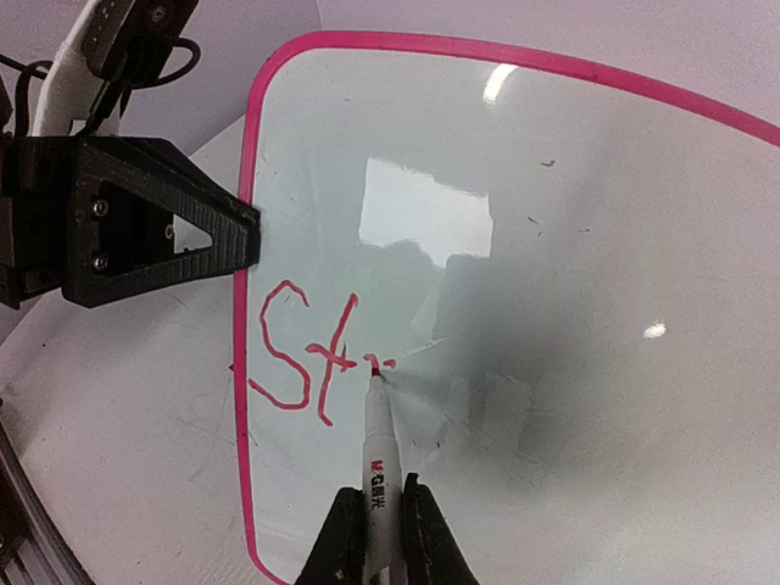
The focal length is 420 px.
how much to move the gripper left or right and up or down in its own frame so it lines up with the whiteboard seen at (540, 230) 1.8 inches to the right and 2.0 inches up
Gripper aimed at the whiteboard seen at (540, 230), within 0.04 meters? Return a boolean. false
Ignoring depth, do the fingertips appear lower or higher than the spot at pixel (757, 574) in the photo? higher
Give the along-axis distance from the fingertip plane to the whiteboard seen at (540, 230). about 2.0 inches
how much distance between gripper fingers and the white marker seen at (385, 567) about 0.9 inches
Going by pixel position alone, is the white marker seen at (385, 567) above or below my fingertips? below
